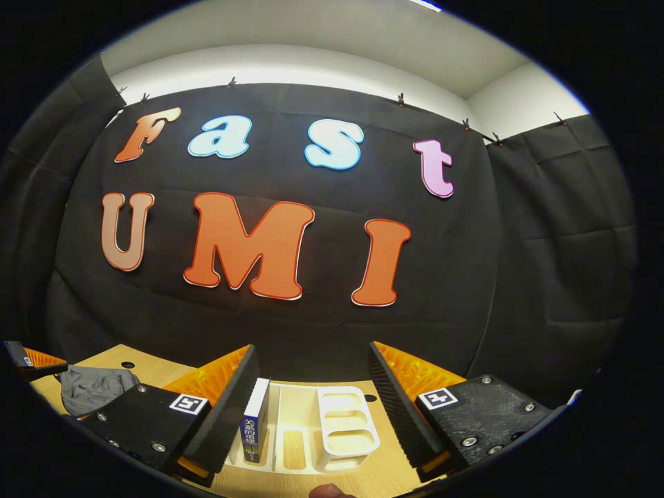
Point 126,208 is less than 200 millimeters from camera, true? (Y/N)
N
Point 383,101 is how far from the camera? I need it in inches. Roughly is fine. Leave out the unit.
27
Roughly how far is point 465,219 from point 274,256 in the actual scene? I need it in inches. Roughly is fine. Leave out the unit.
28
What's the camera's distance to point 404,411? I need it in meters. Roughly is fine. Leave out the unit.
0.06
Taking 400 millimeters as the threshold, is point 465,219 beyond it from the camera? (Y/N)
Y
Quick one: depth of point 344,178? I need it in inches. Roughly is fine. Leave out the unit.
25
